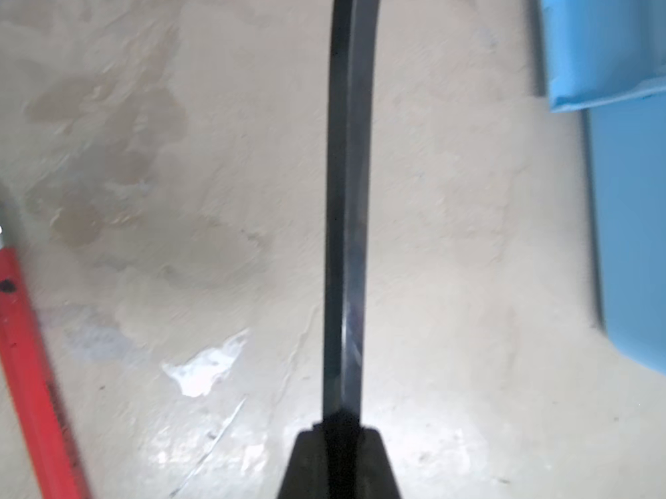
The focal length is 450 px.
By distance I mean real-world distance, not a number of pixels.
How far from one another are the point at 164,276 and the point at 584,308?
0.567 ft

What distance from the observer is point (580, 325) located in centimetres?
19.8

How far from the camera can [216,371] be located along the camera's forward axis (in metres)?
0.16

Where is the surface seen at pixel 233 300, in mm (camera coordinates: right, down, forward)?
(-35, 16, 163)

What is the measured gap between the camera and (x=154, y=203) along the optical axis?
0.15 meters

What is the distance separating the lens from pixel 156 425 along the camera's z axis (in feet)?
0.53

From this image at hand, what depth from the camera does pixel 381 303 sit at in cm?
17.5

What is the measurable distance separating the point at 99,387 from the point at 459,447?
0.14m

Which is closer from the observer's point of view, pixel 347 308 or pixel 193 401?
pixel 347 308

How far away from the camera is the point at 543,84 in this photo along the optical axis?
0.594ft

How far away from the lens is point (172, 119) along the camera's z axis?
151 millimetres

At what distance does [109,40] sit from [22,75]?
2.9 cm

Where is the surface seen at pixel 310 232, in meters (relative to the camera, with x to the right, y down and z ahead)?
(-0.008, -0.007, 0.166)

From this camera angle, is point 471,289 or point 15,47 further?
point 471,289

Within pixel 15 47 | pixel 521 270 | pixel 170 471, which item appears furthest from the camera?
pixel 521 270

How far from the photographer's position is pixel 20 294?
14.2 centimetres

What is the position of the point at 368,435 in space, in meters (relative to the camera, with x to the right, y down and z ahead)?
(0.007, 0.033, 0.092)

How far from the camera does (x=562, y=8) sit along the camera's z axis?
163mm

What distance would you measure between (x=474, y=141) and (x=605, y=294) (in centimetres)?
8.2

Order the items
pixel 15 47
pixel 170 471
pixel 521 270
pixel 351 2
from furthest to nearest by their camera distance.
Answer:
1. pixel 521 270
2. pixel 170 471
3. pixel 15 47
4. pixel 351 2

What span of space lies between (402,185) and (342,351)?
0.323 feet

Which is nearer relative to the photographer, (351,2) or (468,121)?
(351,2)

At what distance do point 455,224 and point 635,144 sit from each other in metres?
0.07
